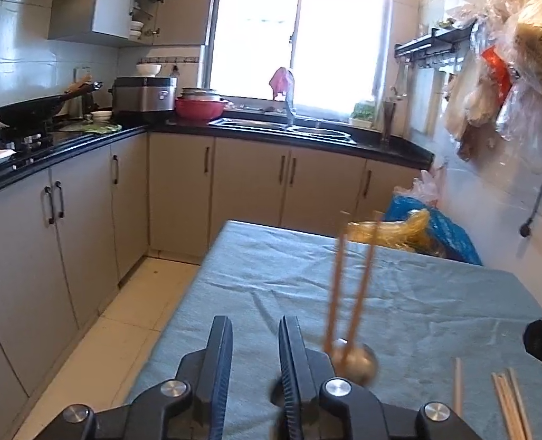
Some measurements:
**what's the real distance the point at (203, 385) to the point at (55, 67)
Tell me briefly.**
Roughly 1.88m in a straight line.

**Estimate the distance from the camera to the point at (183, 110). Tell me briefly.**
1.73m from the camera.

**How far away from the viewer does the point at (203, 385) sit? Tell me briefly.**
The point at (203, 385) sits about 0.07m away.

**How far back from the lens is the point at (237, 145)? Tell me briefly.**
I'd estimate 1.54m.

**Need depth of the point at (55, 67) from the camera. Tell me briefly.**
1.30m from the camera.

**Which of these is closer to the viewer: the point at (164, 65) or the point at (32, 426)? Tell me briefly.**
The point at (32, 426), I think.

